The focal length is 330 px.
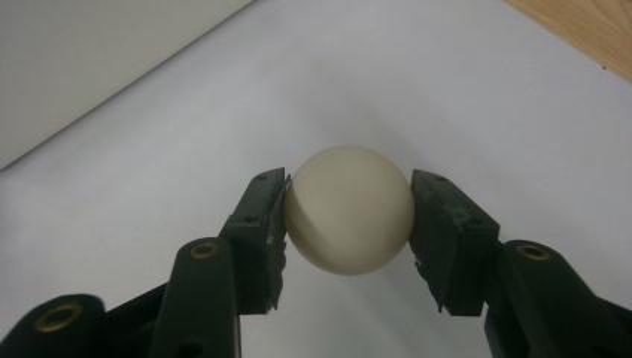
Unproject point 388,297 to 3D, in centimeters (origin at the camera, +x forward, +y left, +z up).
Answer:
(18.4, -4.1, -6.8)

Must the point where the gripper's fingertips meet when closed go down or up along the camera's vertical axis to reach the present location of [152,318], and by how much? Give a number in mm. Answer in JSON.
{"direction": "down", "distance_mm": 21}

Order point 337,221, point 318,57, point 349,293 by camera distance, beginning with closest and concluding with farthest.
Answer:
point 337,221, point 349,293, point 318,57

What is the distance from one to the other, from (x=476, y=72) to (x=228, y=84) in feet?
0.590

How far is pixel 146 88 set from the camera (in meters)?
0.237

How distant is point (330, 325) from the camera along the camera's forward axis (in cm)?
18.1

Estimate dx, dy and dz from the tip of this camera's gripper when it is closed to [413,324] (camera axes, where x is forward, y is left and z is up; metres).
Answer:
(0.067, -0.046, -0.075)

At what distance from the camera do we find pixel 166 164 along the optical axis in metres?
0.217

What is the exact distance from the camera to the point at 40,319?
0.179 feet

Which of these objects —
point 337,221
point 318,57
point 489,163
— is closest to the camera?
point 337,221

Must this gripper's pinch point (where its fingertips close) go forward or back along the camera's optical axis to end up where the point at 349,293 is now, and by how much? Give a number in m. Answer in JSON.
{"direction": "forward", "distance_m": 0.074}

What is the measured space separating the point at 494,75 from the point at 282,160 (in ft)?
0.537

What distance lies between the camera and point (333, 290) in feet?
0.613

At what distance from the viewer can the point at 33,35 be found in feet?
0.551

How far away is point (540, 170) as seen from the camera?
0.207 metres

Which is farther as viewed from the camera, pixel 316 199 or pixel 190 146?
pixel 190 146

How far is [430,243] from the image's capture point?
0.277 feet

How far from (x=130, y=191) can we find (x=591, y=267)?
0.285 meters

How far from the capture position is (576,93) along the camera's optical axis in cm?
22.5

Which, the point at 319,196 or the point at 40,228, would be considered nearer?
the point at 319,196

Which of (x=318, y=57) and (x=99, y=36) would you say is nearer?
(x=99, y=36)

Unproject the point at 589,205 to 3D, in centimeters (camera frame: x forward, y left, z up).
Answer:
(19.9, -16.9, -1.6)

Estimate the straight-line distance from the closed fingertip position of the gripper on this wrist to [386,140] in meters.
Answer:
0.116

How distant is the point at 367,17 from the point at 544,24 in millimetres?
149

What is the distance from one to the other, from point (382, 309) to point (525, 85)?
0.605 ft

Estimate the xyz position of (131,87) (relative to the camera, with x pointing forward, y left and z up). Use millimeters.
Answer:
(237, 135, 67)

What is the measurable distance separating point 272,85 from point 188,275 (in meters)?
0.192
